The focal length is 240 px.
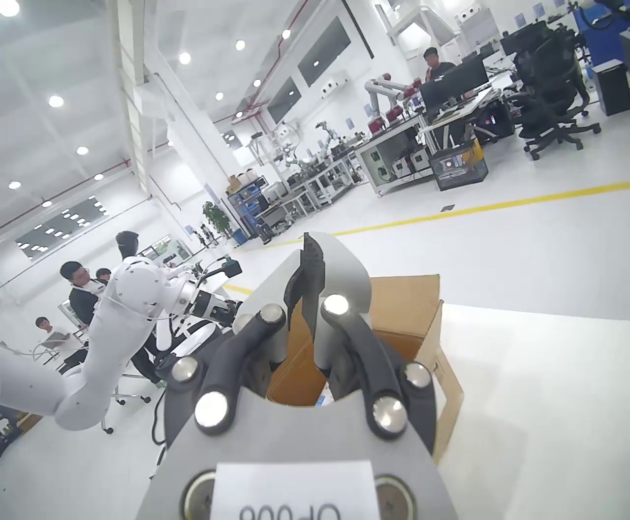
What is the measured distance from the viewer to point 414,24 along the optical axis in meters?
4.128

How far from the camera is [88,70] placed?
383.1 centimetres

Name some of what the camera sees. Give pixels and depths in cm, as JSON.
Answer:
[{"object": "box", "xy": [409, 315], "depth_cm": 45.9}]

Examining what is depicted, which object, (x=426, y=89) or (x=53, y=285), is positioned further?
(x=53, y=285)

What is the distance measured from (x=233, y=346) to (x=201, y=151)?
230.44 inches

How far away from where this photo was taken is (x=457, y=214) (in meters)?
2.271

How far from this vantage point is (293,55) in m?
5.964

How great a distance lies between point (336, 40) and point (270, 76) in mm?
2210

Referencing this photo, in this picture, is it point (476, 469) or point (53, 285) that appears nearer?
point (476, 469)

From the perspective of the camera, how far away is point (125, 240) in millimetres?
2101

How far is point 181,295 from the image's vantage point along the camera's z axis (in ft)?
1.568

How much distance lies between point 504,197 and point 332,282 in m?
2.724

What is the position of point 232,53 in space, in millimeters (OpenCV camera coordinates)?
(-1686, -4541, 5173)

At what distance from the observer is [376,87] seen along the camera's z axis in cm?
291.7

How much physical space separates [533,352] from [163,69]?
6101 millimetres

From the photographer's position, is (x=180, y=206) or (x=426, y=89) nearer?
(x=426, y=89)

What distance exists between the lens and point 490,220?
1892mm

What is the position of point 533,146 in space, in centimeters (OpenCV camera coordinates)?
(246.0, -113.2, 231.8)
